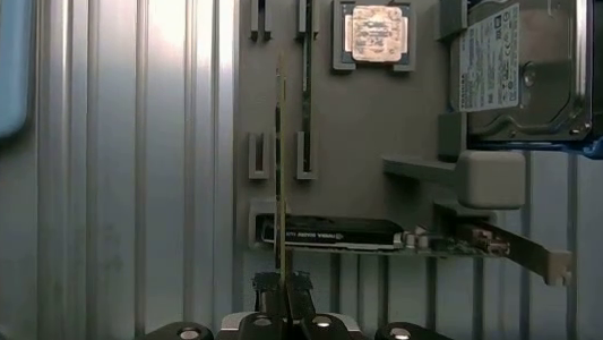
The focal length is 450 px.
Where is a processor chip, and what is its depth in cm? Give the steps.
Pixel: (378, 24)
Opposite edges: (379, 6), (379, 61)
Apparent size = 61 − 6 = 55 px
Physical size ≈ 4.3 cm
Depth = focal length × physical size ÷ apparent size = 450 × 4.3 ÷ 55 = 35.2 cm
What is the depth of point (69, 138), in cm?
36.0
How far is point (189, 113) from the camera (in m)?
0.361
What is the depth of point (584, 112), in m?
0.215
